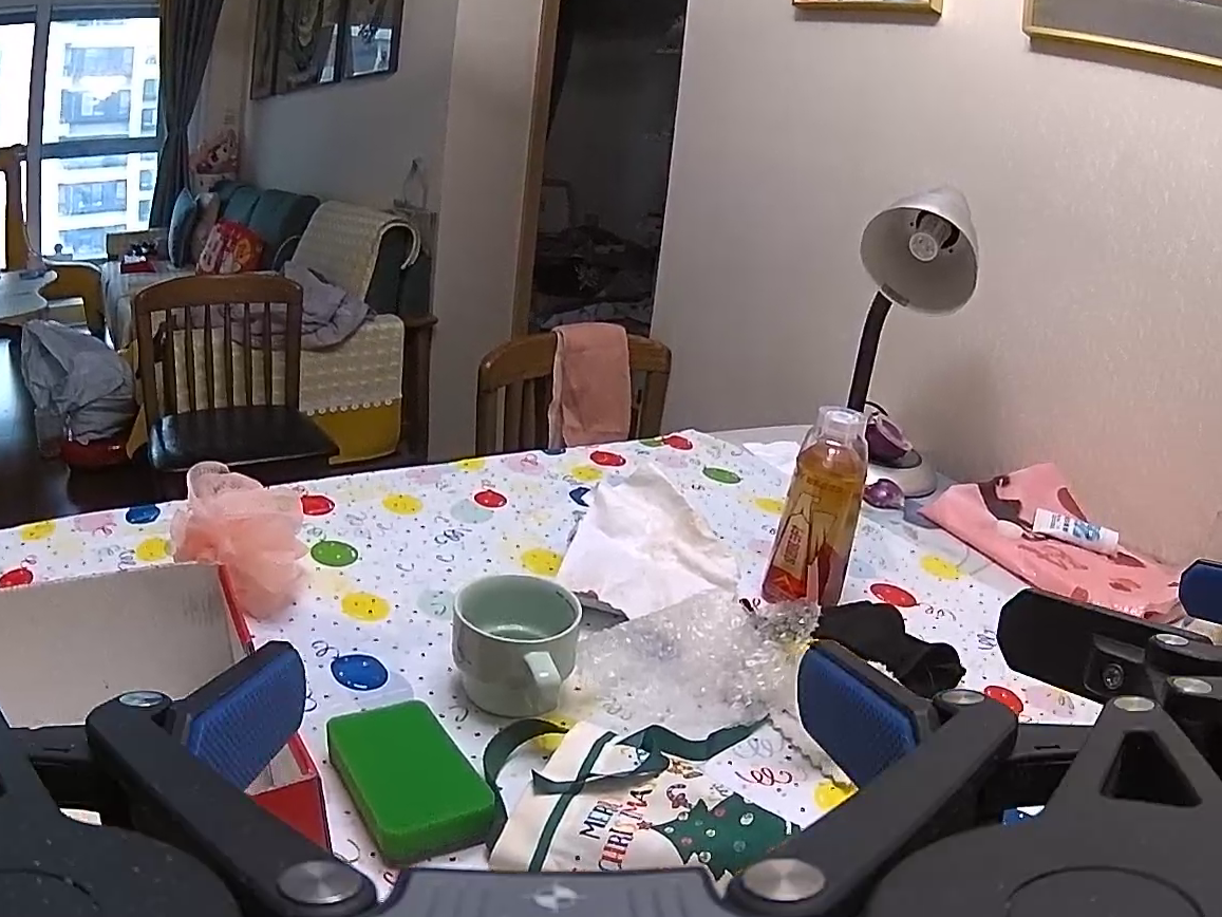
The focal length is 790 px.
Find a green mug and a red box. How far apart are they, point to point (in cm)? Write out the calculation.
Green mug: at (522, 606), depth ≈ 55.5 cm
Red box: at (47, 650), depth ≈ 41.5 cm
Offset in the image plane ≈ 29.7 cm
Depth offset = 55.5 - 41.5 = 14.0 cm
Total distance = √(offset in the image plane² + depth offset²) = √(29.7² + 14.0²) = 32.8 cm
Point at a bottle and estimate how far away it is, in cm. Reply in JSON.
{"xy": [822, 511], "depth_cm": 62.7}
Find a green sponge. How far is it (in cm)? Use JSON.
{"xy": [423, 802], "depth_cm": 40.0}
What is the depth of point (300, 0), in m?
3.085
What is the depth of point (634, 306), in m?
3.747
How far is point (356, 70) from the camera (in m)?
2.665
